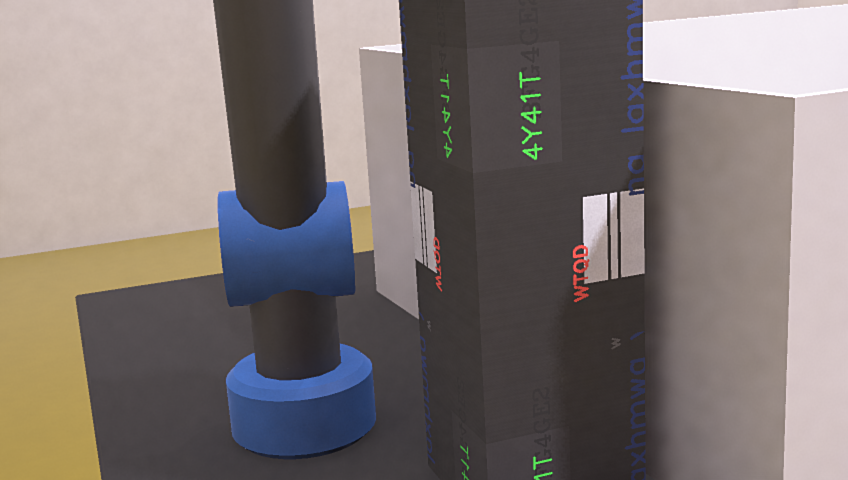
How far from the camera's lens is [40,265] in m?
3.576

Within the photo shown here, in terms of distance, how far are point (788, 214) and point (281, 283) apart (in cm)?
22.5

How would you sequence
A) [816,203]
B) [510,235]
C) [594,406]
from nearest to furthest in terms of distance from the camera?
[816,203] < [510,235] < [594,406]

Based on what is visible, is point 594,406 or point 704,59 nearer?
point 594,406

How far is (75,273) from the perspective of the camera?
3.446 metres

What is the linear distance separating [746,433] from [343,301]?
37.5 cm

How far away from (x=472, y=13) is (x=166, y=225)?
369.2 cm

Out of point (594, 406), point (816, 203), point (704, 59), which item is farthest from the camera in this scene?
point (704, 59)

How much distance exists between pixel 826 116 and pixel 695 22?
18.65 inches

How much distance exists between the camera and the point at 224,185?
3.957 m

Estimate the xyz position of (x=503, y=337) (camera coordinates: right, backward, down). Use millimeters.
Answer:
(30, -384, 36)

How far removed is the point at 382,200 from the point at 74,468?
1565 mm

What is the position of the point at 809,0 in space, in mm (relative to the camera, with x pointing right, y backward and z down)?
(1756, -4693, -1091)

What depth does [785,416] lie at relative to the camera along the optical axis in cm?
36.0

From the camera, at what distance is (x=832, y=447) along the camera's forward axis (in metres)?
0.373

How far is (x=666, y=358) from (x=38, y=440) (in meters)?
2.005

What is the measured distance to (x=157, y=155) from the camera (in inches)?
151.19

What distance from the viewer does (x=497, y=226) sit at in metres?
0.373

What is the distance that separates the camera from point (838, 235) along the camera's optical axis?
353 millimetres

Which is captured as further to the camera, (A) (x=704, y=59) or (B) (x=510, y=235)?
(A) (x=704, y=59)

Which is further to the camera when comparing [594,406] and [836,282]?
[594,406]

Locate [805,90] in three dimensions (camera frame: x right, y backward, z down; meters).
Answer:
(0.314, -0.848, -0.123)

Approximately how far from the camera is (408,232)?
0.658m
